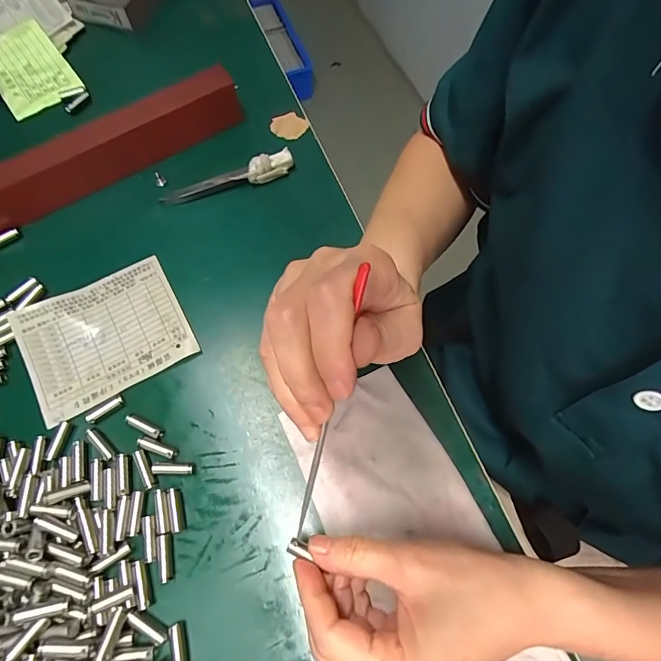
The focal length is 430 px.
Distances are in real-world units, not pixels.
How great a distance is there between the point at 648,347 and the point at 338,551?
0.522 feet

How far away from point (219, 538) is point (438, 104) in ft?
1.071

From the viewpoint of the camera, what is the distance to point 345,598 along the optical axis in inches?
8.67

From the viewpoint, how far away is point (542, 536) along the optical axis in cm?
32.0

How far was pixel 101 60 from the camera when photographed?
425mm

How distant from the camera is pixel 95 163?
0.330 metres

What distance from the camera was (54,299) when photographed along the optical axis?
300mm

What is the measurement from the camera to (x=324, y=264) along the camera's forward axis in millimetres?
176

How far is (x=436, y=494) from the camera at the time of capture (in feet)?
0.821

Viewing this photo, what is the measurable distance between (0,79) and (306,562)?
482 mm

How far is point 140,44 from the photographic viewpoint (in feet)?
1.410

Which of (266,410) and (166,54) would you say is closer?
(266,410)

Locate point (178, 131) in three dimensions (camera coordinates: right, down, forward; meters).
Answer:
(-0.124, -0.161, 0.347)

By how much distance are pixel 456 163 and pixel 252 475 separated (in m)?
0.249

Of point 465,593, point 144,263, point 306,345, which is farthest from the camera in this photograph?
point 144,263

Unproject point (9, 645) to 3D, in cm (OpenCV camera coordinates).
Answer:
(-16.7, 16.4, 21.3)

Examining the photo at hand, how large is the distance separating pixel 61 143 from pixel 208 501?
28.2 centimetres

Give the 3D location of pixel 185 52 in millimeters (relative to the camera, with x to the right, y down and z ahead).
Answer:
(-150, -284, 442)

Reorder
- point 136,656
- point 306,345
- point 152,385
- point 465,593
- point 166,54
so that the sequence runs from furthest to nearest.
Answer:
1. point 166,54
2. point 152,385
3. point 136,656
4. point 465,593
5. point 306,345

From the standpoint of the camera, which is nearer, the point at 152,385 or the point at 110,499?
the point at 110,499

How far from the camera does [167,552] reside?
24.0 centimetres

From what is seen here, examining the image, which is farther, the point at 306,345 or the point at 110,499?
the point at 110,499

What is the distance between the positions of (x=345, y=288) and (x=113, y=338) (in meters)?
0.216
